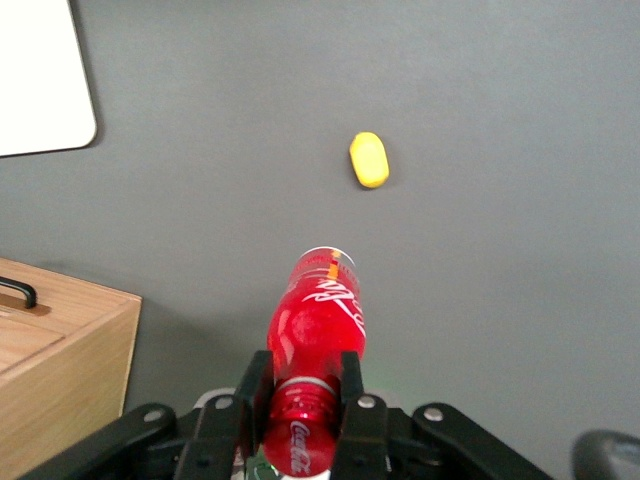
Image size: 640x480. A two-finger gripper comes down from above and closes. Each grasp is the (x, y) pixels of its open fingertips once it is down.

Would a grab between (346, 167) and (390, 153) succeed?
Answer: Yes

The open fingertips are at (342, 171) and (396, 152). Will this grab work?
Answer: Yes

